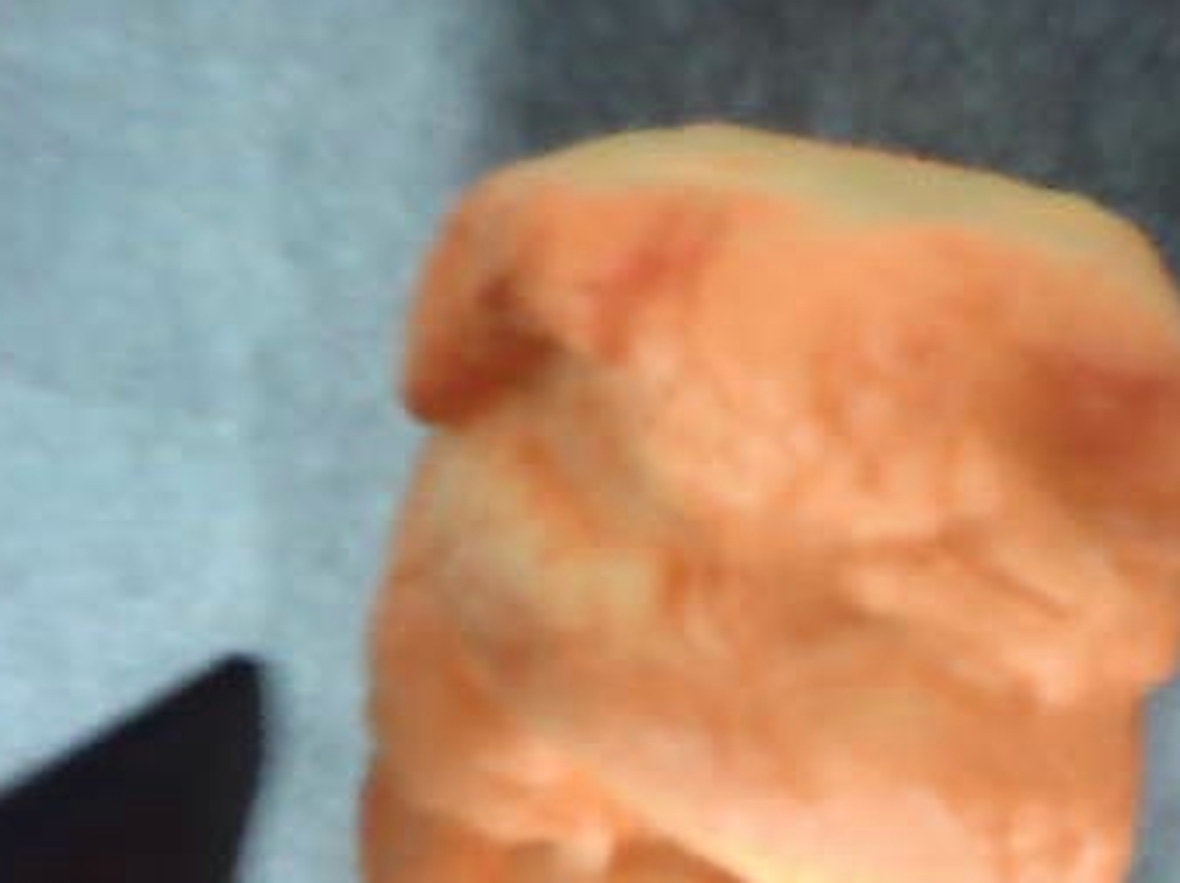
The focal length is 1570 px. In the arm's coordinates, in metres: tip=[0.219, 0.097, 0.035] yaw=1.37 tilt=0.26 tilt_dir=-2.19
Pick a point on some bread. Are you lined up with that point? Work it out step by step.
Bread: pixel (794, 710)
Spot straight below the gripper: (780, 697)
Offset right in the picture ≈ 0.008 m
Offset up in the picture ≈ 0.017 m
Picture right, in the arm's axes = (cos(yaw), sin(yaw)) = (cos(1.37), sin(1.37)) = (0.199, 0.980)
Picture up, in the arm's axes = (-sin(yaw), cos(yaw)) = (-0.980, 0.199)
Move = offset right × picture right + offset up × picture up = 0.008 × (0.199, 0.980) + 0.017 × (-0.980, 0.199) = (-0.015, 0.011) m
Goal = tip + move = (0.219, 0.097) + (-0.015, 0.011) = (0.204, 0.108) m
Distance to move = √((-0.015)² + 0.011²) = 0.019 m
Lined up (within 0.02 m)? 0.019 < 0.02, so yes
